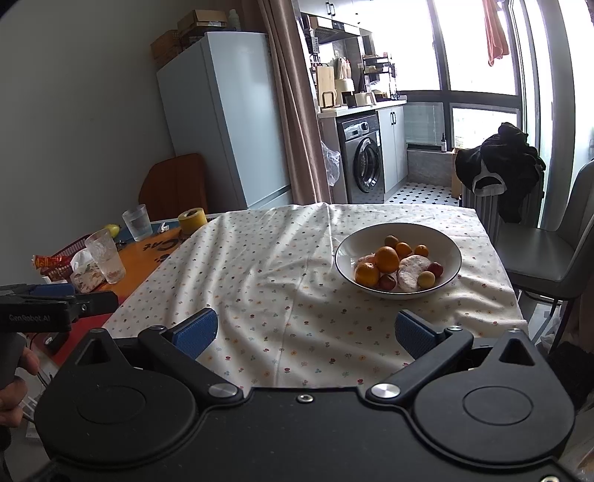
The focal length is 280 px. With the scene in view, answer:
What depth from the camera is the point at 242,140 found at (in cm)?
118.8

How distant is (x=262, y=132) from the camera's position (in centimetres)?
127.6

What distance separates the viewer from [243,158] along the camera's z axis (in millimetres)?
1214

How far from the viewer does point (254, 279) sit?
0.504m

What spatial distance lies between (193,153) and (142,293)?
99.5cm

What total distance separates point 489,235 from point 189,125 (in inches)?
64.53

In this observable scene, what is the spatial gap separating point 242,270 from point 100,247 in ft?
1.231

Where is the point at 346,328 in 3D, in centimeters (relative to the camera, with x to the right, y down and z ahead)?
(5.6, 11.5, 36.4)

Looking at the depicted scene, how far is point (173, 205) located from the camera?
1286mm

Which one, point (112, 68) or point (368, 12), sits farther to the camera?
point (368, 12)

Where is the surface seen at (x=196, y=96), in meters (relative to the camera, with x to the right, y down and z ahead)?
(-0.517, -0.708, 1.110)

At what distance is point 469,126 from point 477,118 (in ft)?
0.440

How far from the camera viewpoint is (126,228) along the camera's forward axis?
929 millimetres

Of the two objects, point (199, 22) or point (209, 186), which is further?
point (209, 186)

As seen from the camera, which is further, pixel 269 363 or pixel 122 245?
pixel 122 245

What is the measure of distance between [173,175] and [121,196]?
32.3 centimetres

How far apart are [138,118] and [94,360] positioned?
5.268 feet

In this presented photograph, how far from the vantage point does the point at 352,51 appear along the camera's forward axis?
2459 mm

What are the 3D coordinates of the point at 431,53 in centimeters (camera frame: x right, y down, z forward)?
(128.6, -195.8, 211.3)

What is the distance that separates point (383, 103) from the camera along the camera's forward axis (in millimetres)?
2194

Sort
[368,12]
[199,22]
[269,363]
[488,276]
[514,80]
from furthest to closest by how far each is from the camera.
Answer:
[368,12] > [514,80] > [199,22] > [488,276] > [269,363]

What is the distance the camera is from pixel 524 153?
0.904 m

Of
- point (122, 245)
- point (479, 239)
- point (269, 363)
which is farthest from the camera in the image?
point (122, 245)
